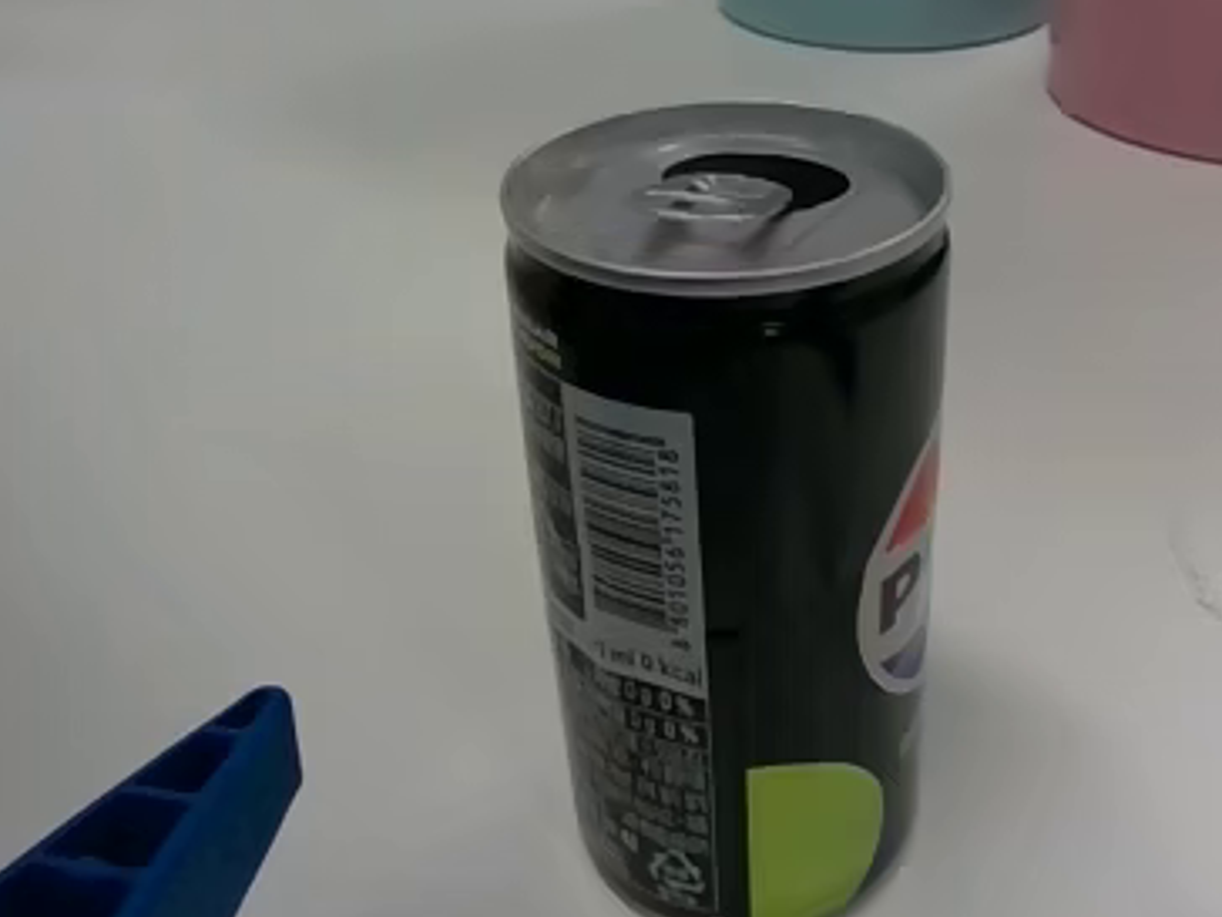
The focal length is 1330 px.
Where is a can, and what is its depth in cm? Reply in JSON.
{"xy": [726, 512], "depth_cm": 14.6}
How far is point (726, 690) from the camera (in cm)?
15.9
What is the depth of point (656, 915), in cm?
18.6
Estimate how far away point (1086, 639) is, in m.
0.235
